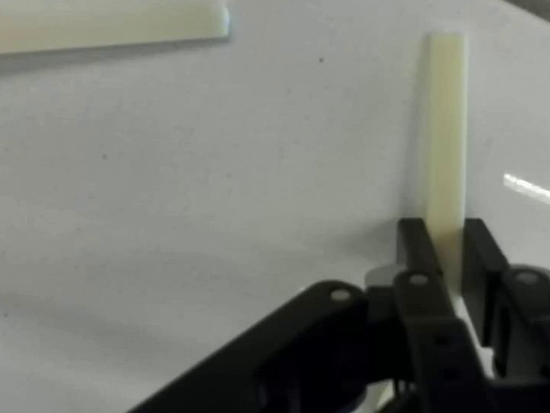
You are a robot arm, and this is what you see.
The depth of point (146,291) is 7.2 inches.
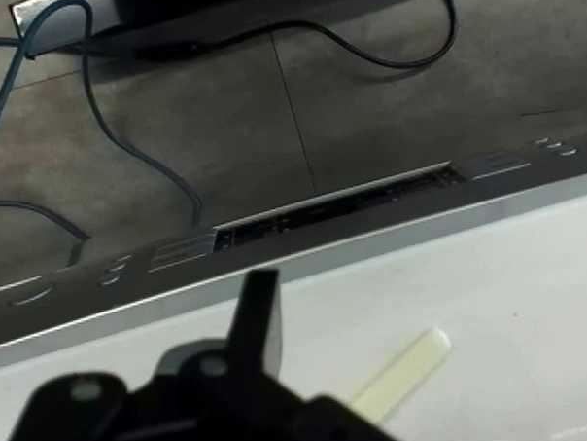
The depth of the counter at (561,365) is 10.1 inches.
